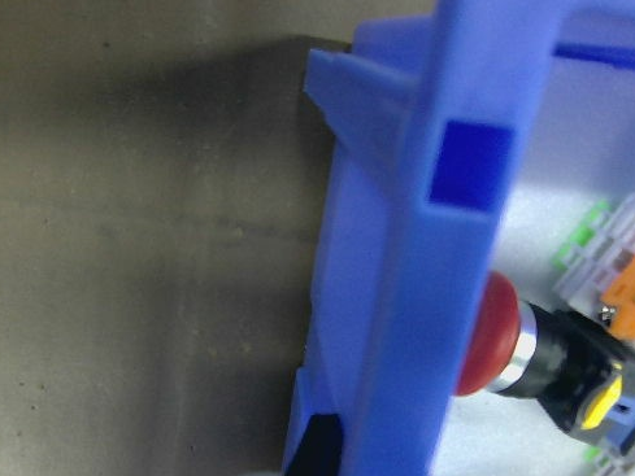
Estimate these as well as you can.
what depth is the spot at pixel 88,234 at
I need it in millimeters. roughly 202 millimeters
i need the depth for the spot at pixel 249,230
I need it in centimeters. roughly 21.2 centimeters
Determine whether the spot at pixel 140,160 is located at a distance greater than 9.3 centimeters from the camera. yes
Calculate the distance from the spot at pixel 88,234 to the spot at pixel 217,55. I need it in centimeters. roughly 7.4 centimeters
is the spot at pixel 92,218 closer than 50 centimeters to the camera yes
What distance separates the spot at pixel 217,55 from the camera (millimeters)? roughly 192 millimeters
